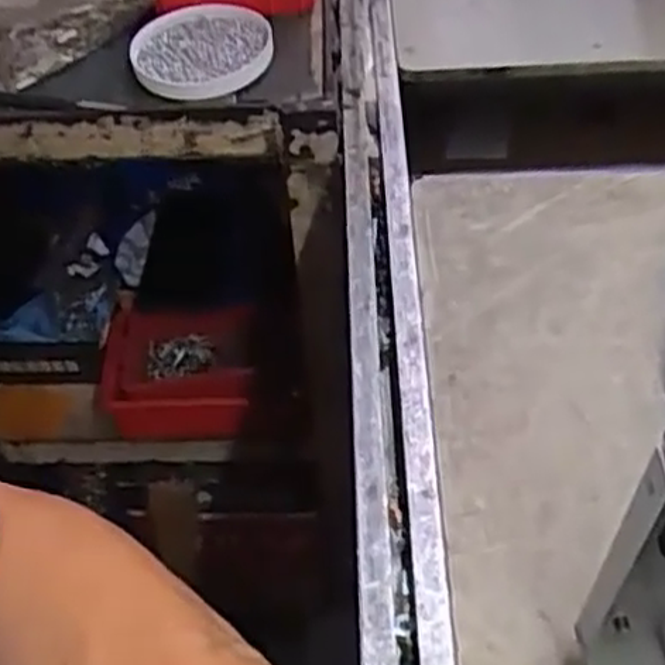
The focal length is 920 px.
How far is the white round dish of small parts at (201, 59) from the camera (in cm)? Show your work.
Endpoints: (129, 60), (274, 46)
Real size ≈ 10.2 cm
Apparent size = √((274 − 129)² + (60 − 46)²) = 146 px
Depth = focal length × real size ÷ apparent size = 920 × 10.2 ÷ 146 = 64.3 cm
